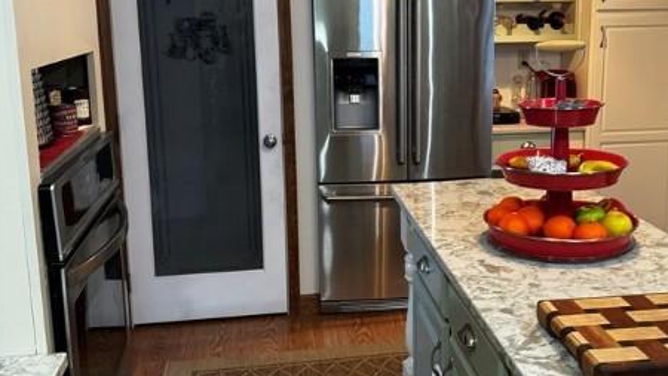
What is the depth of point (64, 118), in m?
1.907
